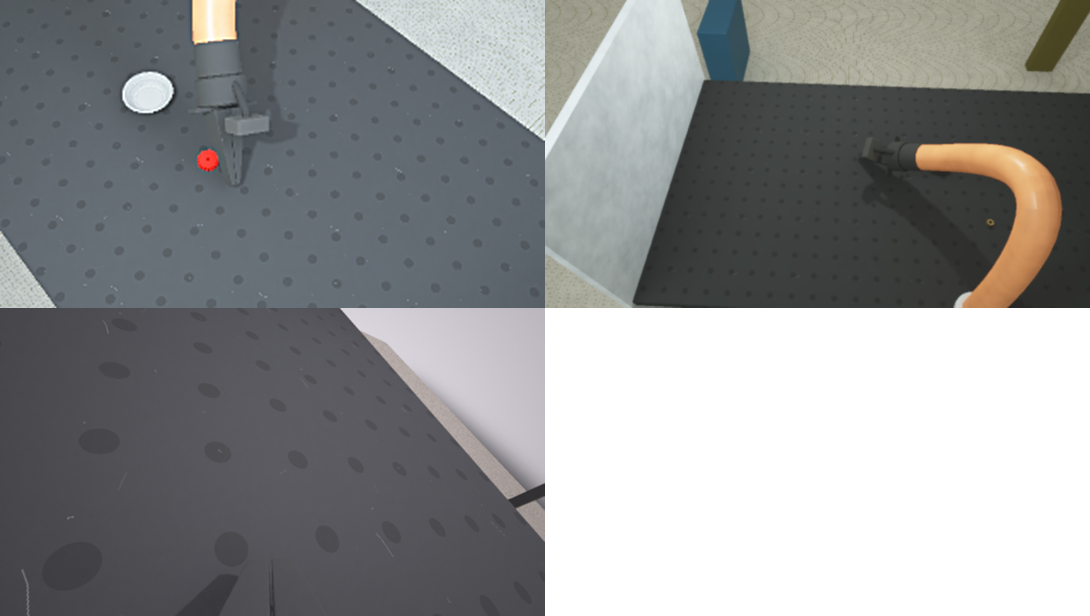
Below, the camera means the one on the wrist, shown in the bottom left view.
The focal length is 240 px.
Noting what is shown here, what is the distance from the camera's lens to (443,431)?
315 millimetres

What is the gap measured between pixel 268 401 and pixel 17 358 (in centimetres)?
13.5

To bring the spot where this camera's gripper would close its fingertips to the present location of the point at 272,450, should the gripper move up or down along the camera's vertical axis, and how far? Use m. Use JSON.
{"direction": "up", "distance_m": 0.051}

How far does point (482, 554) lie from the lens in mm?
180

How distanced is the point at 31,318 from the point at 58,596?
149 mm

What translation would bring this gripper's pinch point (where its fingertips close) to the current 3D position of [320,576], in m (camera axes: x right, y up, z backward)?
(0.023, -0.010, -0.021)

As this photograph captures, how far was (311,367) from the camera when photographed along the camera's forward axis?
257 mm

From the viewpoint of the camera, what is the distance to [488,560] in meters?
0.179

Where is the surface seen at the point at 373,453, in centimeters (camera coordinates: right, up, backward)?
(8.4, 0.8, -20.3)

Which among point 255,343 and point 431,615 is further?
point 255,343

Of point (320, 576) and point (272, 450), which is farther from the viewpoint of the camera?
point (272, 450)

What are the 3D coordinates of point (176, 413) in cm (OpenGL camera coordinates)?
(-5.4, 2.7, -13.5)

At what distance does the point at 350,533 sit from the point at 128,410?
13.4cm

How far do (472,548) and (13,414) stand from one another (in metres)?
0.279

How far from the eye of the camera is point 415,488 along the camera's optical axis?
197mm

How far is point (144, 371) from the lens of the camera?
144 millimetres

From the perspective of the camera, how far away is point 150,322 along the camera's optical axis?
0.178 metres

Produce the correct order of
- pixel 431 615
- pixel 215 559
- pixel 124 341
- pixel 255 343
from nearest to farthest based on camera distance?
pixel 215 559, pixel 431 615, pixel 124 341, pixel 255 343

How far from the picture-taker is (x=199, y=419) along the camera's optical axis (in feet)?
0.457

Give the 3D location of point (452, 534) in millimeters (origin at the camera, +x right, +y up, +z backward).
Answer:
(133, -54, -179)

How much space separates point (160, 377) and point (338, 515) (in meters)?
0.135

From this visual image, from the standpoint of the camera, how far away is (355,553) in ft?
0.422

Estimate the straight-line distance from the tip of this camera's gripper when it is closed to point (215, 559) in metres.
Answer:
0.023

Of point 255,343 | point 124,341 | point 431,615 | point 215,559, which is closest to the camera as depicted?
point 215,559

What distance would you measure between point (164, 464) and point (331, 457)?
11.0 cm

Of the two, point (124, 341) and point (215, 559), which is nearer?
point (215, 559)

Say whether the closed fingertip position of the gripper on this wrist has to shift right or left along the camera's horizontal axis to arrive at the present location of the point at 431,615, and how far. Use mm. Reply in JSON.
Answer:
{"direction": "right", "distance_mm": 83}
